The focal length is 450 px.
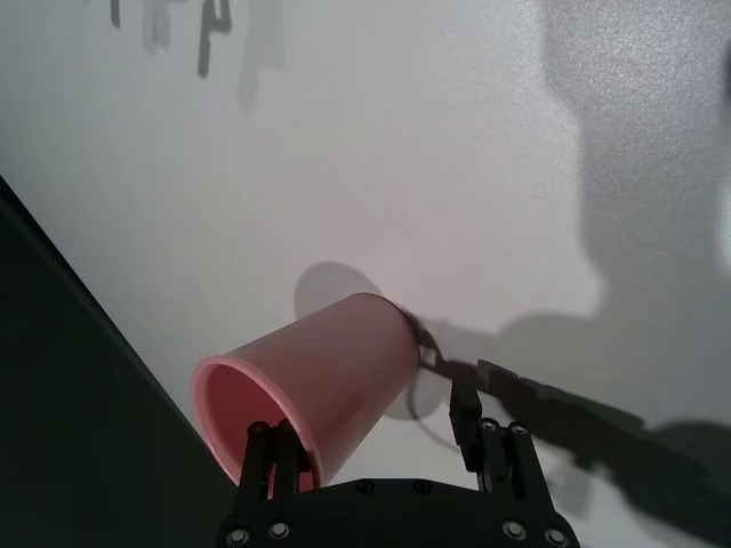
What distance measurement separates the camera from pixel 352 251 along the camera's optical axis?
216 millimetres

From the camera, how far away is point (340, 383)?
0.523 feet

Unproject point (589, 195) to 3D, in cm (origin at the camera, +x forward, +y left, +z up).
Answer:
(14.5, -7.4, 2.5)

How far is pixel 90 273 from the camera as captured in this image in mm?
425

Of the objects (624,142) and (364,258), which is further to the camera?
(364,258)

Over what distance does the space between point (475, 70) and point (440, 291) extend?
8.8 centimetres

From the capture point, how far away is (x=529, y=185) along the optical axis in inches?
6.11

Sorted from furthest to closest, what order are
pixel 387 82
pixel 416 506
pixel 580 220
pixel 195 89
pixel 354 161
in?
pixel 195 89, pixel 354 161, pixel 387 82, pixel 580 220, pixel 416 506

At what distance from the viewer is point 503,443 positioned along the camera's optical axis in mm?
146

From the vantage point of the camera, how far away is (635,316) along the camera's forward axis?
148mm

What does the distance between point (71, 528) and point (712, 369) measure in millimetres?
878

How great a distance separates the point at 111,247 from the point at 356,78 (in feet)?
0.963

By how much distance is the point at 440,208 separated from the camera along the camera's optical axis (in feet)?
0.590

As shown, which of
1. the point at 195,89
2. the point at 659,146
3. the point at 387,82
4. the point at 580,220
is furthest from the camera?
the point at 195,89

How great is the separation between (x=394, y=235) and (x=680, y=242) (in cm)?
10.4

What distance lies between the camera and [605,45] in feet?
0.422

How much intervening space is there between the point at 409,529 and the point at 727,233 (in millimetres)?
119

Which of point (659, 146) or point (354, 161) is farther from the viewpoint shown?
point (354, 161)

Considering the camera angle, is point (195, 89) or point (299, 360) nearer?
point (299, 360)

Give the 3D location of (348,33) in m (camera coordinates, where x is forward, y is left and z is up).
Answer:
(0.178, 0.005, 0.096)

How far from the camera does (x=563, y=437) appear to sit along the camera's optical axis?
0.180m

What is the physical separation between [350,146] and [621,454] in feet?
0.540

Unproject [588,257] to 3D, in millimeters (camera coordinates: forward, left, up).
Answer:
(151, -77, 5)
